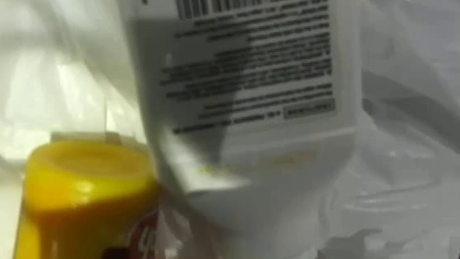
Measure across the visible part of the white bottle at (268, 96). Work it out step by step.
True size ≈ 5.3 cm
Edges: (140, 100), (361, 94)
Apparent size = √((361 - 140)² + (100 - 94)²) = 221 px
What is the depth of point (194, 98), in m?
0.14
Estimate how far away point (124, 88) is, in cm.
17.5
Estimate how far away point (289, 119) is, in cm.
14.7
